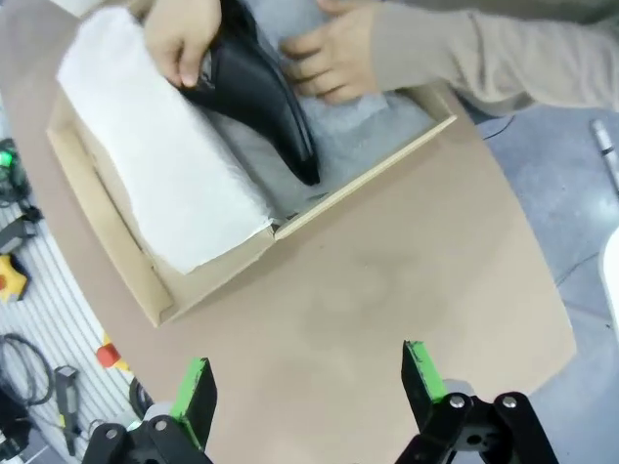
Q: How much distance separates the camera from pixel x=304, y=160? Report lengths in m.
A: 0.295 m.
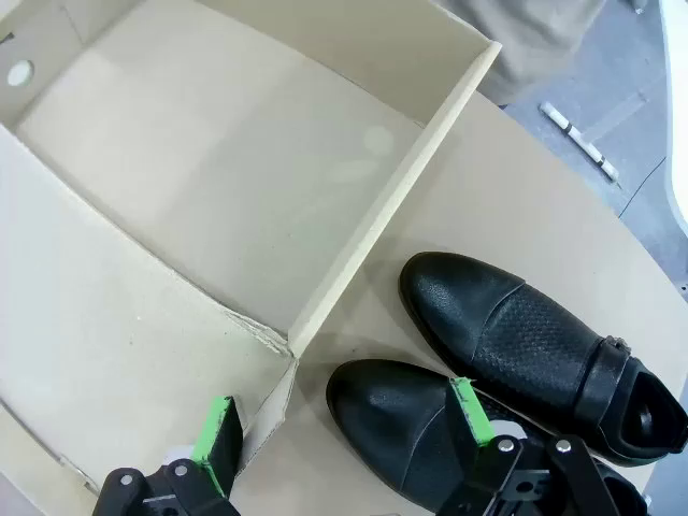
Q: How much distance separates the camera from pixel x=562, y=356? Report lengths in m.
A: 0.189 m.
